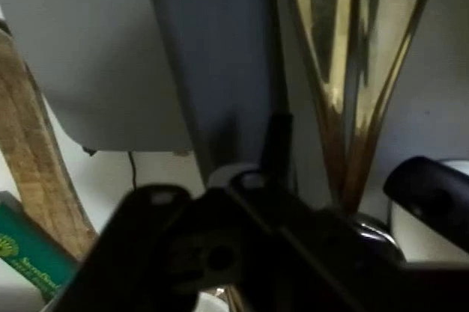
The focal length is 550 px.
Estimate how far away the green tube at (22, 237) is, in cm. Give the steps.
Physical span ≈ 2.1 cm
Opposite edges: (3, 260), (34, 224)
Apparent span = √((34 − 3)² + (260 − 224)²) = 48 px
Distance = focal length × physical span ÷ apparent span = 550 × 2.1 ÷ 48 = 24.1 cm
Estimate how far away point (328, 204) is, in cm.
23.2
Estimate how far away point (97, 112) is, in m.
0.196
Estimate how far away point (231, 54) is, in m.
0.159
